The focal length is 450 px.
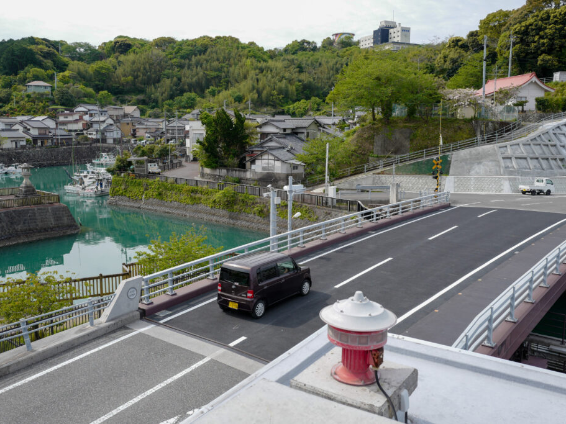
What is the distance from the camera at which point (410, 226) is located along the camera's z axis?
22.8m

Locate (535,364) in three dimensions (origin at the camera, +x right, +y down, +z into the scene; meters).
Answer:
(8.89, 5.39, 15.66)

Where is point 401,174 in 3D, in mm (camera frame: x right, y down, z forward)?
(11581, -3635, 43736)

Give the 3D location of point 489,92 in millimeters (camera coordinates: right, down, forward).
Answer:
(26855, -15527, 58037)

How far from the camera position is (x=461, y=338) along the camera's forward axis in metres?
8.45

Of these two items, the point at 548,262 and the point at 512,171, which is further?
the point at 512,171

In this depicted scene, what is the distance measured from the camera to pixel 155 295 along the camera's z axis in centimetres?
1428

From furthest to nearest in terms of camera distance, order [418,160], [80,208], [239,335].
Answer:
[80,208]
[418,160]
[239,335]

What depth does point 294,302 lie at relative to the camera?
1301 centimetres

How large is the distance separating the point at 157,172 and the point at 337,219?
4308cm

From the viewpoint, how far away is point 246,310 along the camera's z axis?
38.1ft

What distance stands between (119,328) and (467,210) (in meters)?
22.8

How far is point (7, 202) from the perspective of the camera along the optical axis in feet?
125

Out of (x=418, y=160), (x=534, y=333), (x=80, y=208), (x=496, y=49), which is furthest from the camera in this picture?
(x=496, y=49)

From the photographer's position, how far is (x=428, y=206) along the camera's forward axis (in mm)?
27248

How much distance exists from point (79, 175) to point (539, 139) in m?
60.3

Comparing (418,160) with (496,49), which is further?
(496,49)

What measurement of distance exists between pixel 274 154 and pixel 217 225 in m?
10.1

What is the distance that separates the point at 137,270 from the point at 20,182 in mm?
62965

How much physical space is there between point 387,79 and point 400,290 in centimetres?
3955

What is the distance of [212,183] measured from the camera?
46.9m

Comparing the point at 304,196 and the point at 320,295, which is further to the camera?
the point at 304,196

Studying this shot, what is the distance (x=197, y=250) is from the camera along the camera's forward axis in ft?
64.7
